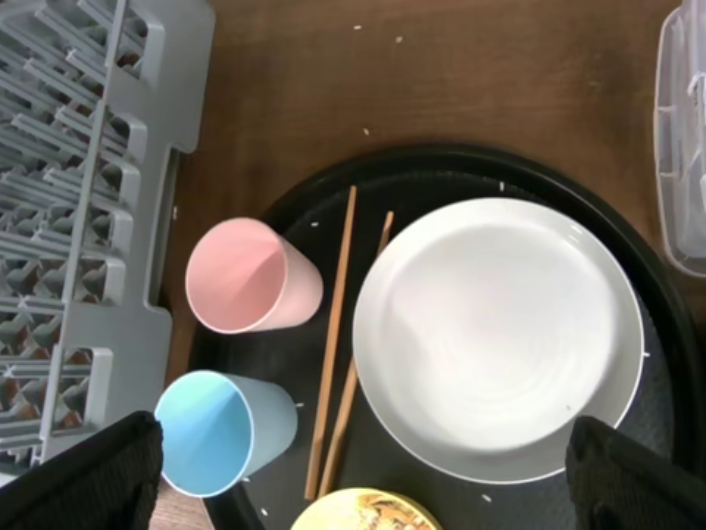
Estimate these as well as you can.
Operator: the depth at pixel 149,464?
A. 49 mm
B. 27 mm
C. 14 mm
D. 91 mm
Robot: D. 91 mm
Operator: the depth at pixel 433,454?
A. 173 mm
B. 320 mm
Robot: B. 320 mm
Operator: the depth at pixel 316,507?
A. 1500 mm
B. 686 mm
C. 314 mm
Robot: C. 314 mm
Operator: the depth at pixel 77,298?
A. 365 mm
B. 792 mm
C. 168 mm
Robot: A. 365 mm
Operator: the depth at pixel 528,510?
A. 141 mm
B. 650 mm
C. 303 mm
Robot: C. 303 mm
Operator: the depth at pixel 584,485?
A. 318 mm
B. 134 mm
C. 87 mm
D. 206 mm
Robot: C. 87 mm
